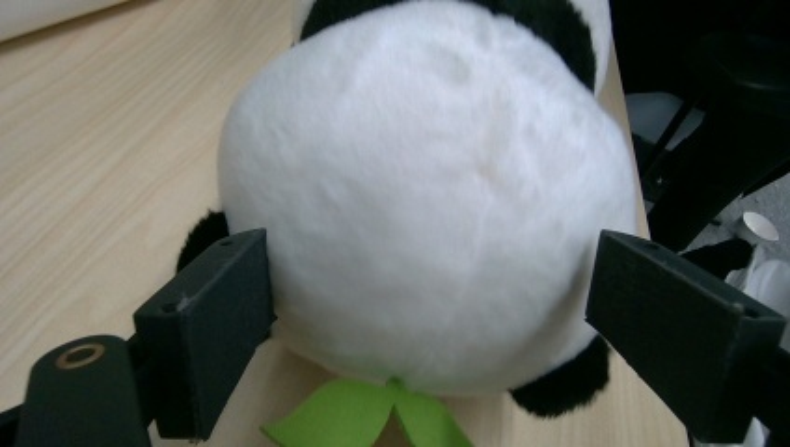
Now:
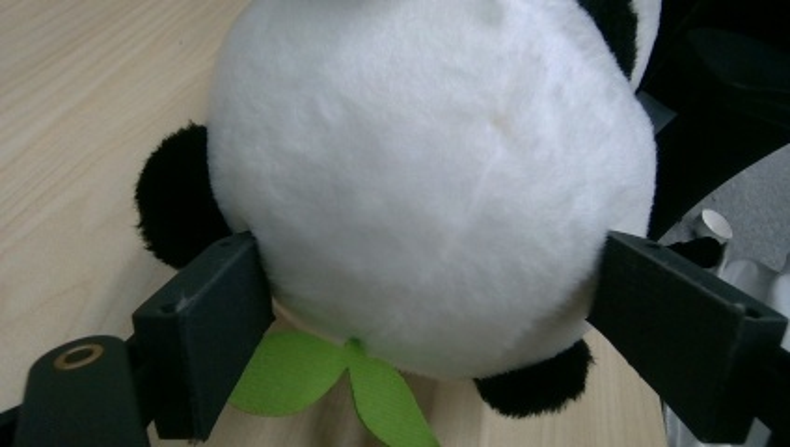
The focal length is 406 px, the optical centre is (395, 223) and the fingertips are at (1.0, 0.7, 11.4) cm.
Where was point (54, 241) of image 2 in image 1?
[125, 259]
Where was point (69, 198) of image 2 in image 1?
[135, 222]
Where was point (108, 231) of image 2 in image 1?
[167, 250]
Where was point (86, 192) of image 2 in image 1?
[148, 217]
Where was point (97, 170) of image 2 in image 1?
[156, 197]
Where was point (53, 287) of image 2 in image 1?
[125, 298]
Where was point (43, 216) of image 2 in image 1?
[115, 239]
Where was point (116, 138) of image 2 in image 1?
[171, 169]
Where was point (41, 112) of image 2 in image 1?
[111, 151]
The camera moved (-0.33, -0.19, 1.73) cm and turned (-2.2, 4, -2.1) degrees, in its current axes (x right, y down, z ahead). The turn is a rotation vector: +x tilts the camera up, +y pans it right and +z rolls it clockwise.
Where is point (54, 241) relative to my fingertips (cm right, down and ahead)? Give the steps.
In image 1: (125, 259)
Lens distortion: small
Corrected for the turn = (125, 259) rotated by (2.2, -4, 2.1) degrees = (82, 234)
Disparity in x = 82 - 54 = 28 px
Pixels from centre = 82 - 395 = -313 px
Depth = (focal length * move right - pixels from centre * move ahead) / disparity = (406 * (-0.33) - (-313) * 1.73) / 28 = (-133.98 - (-541.49)) / 28 = 407.51 / 28 = 14.6 cm
Right of the camera = (x - centre x) * depth / focal length = (54 - 395) * 14.6 / 406 = -12.3 cm
Down from the camera = (y - centre y) * depth / focal length = (241 - 223) * 14.6 / 406 = 0.6 cm
Offset = (right, down, depth) - fingertips = (-12.3, 0.6, 14.6) - (1.0, 0.7, 11.4) = (-13.3, -0.1, 3.2) cm
Between the fingers? no
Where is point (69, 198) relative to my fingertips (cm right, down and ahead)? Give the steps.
In image 1: (135, 222)
Lens distortion: small
Corrected for the turn = (135, 222) rotated by (2.2, -4, 2.1) degrees = (93, 195)
Disparity in x = 93 - 69 = 24 px
Pixels from centre = 93 - 395 = -302 px
Depth = (focal length * move right - pixels from centre * move ahead) / disparity = (406 * (-0.33) - (-302) * 1.73) / 24 = (-133.98 - (-522.46)) / 24 = 388.48 / 24 = 16.2 cm
Right of the camera = (x - centre x) * depth / focal length = (69 - 395) * 16.2 / 406 = -13.0 cm
Down from the camera = (y - centre y) * depth / focal length = (198 - 223) * 16.2 / 406 = -1.0 cm
Offset = (right, down, depth) - fingertips = (-13.0, -1.0, 16.2) - (1.0, 0.7, 11.4) = (-14.0, -1.7, 4.8) cm
Between the fingers? no
